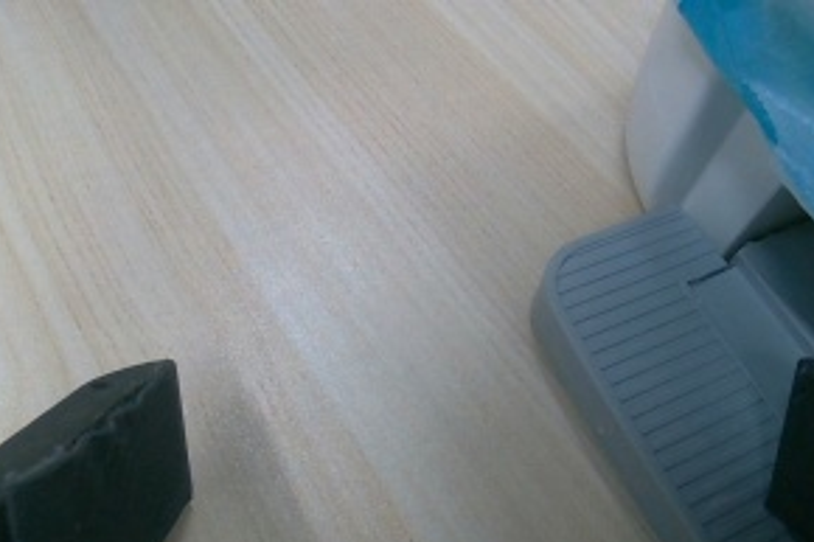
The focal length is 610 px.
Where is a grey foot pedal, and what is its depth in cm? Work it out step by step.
Position in the image: (680, 408)
Edges: (615, 463), (795, 349)
Size in pixels = √((795 − 615)² + (463 − 349)²) = 213 px
Physical size ≈ 3.6 cm
Distance from the camera = focal length × physical size / size in pixels = 610 × 3.6 / 213 = 10.3 cm
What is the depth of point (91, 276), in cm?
11.6
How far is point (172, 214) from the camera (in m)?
0.124
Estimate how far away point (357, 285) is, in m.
0.121
